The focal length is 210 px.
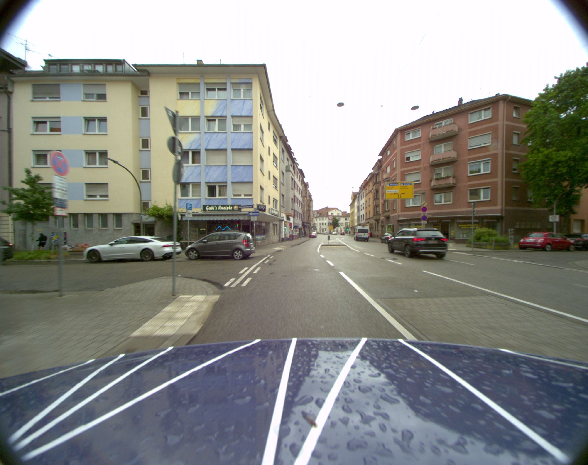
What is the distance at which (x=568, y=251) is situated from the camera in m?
15.9

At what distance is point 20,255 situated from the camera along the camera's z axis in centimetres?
1036

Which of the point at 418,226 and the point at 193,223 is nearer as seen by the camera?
the point at 193,223

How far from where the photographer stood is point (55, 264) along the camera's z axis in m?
4.87

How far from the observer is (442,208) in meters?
27.1

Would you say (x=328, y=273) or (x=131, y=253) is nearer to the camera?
(x=328, y=273)

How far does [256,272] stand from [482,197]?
96.8 ft

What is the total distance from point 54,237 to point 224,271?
4.90 metres

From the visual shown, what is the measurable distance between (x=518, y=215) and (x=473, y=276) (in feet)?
82.8

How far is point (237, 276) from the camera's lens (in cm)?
778

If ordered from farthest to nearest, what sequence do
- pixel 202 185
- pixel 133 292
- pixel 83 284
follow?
pixel 202 185
pixel 83 284
pixel 133 292

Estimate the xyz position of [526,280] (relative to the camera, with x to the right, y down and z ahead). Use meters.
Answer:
(8.45, 1.67, 7.53)

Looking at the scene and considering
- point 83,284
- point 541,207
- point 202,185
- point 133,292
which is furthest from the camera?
point 541,207

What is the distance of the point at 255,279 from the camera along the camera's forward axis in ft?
23.7

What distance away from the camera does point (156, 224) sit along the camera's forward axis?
57.2 ft

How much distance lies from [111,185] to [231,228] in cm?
1029

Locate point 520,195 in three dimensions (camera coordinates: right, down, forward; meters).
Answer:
(26.53, -4.61, 24.33)

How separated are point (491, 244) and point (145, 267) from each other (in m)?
23.9

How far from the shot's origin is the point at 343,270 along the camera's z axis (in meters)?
9.91

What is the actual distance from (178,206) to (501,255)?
25564 millimetres

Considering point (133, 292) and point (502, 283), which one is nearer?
point (133, 292)

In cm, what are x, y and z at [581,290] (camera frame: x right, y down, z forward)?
(882, 172, 635)

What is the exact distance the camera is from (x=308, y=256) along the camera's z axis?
16.7 m
